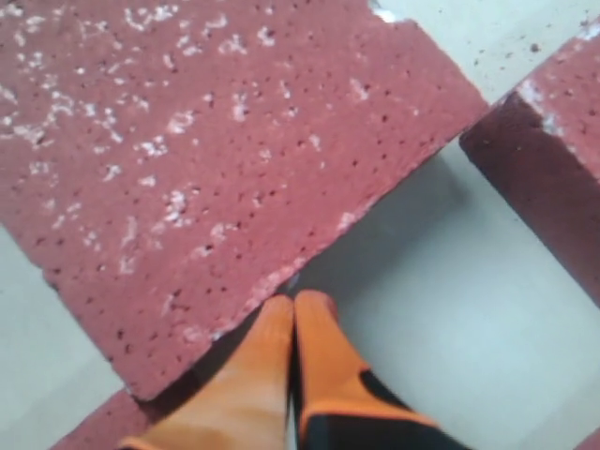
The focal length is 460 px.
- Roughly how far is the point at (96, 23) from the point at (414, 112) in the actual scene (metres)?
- approximately 0.10 m
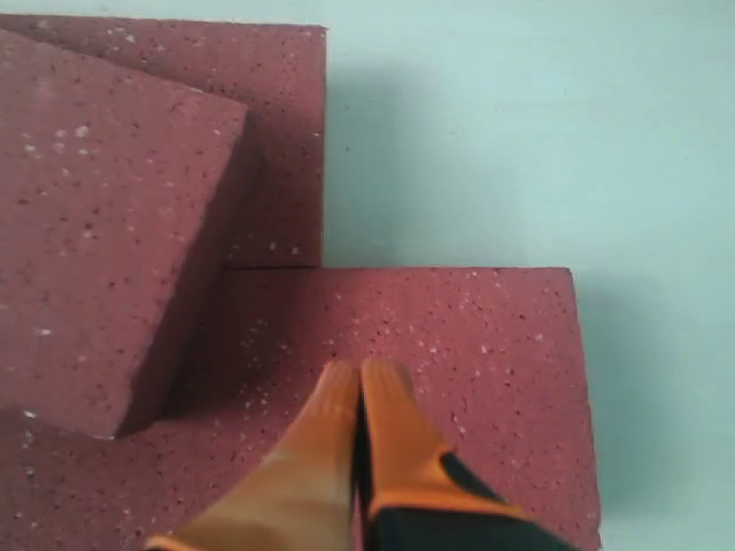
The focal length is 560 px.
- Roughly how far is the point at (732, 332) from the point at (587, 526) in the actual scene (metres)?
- approximately 0.14 m
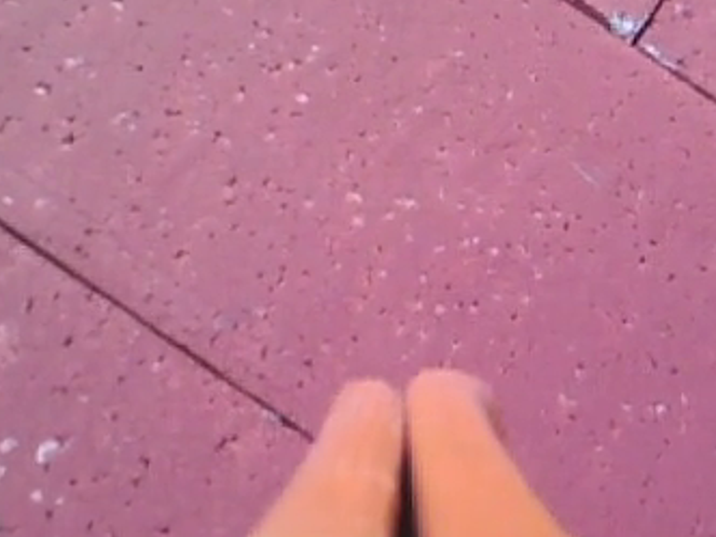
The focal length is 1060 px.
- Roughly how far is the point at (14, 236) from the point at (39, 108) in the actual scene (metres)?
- approximately 0.03 m
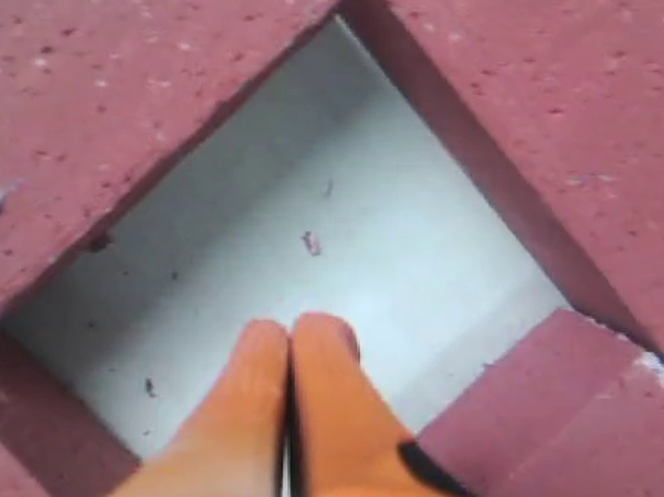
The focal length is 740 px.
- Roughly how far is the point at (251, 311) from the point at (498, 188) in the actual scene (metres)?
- approximately 0.08 m
